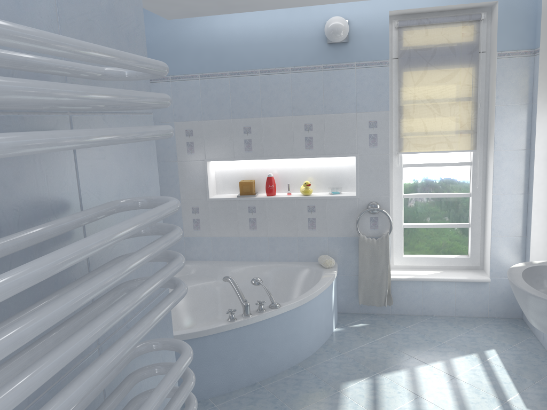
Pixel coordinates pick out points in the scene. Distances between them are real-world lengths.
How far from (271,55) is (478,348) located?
2.66m

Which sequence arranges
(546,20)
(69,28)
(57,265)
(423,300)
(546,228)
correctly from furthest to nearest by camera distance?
(423,300)
(546,228)
(546,20)
(69,28)
(57,265)

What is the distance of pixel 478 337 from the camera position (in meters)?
3.48

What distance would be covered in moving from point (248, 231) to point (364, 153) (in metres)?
1.18

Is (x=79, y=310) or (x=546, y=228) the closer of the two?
(x=79, y=310)

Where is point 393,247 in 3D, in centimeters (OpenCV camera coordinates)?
(102, 36, 403)

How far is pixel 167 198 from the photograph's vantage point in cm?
66

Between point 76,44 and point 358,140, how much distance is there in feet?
11.3

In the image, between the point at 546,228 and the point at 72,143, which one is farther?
the point at 546,228

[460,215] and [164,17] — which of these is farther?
[460,215]

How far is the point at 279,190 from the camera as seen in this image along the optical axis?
13.6 ft

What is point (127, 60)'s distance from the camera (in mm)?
505

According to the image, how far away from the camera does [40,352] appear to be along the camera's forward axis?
1.63 feet

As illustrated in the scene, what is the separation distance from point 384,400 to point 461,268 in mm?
1632

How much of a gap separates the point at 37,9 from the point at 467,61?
12.0 feet

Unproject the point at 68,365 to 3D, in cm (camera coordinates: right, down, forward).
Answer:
(-27, 21, 62)

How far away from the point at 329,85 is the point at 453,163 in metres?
1.18

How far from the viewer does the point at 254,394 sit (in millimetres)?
2889

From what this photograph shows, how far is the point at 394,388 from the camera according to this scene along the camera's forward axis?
288 centimetres

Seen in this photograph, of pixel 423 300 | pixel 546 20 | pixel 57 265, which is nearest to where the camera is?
pixel 57 265

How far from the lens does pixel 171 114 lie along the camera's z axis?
400cm

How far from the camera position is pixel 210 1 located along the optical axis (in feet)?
9.84

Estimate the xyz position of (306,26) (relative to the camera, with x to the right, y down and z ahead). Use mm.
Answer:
(254, -1380, 3658)
